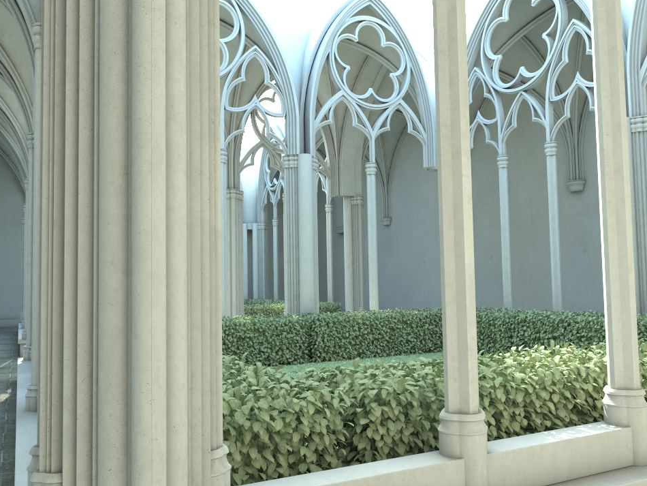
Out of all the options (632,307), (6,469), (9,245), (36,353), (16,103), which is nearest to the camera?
(632,307)

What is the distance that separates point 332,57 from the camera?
41.3ft

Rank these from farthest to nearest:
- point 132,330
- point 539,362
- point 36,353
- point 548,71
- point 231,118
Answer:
1. point 231,118
2. point 548,71
3. point 36,353
4. point 539,362
5. point 132,330

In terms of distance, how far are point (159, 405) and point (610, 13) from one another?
3578mm

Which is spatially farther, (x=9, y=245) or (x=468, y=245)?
(x=9, y=245)

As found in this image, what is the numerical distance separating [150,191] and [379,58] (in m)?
13.1

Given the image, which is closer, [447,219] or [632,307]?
[447,219]

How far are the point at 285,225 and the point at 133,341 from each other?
9838 mm

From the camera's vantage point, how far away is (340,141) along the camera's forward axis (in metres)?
17.7

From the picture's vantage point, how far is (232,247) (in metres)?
16.0

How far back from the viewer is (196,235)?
8.14ft

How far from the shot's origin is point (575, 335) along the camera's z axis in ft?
31.0

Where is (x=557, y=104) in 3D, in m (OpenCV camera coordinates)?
(6.21, -3.67, 15.96)

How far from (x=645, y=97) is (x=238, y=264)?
10.3 meters

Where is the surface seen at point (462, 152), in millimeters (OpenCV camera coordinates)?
(732, -478, 3183)

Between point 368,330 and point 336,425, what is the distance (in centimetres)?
840

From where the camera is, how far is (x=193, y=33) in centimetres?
254

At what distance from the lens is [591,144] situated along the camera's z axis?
15454 mm

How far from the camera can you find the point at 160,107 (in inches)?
89.2

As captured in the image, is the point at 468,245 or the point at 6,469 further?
the point at 6,469

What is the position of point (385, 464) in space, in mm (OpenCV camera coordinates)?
(305, 1096, 2979)

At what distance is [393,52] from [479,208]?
23.0ft

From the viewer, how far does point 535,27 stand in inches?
585
